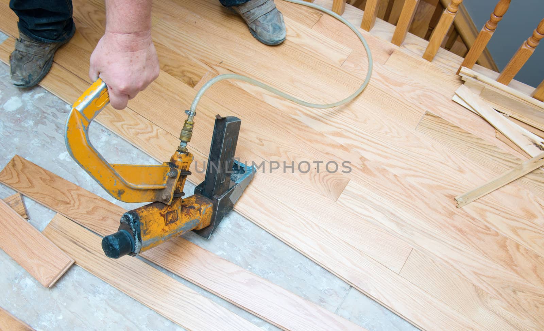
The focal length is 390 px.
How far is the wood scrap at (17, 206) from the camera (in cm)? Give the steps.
Opposite edges: (4, 197), (29, 219)
Real size ≈ 11.3 cm
Size in pixels = sqrt((29 - 4)^2 + (219 - 197)^2) = 33 px
Distance from the camera = focal length * real size / size in pixels = 390 * 11.3 / 33 = 133.5 cm
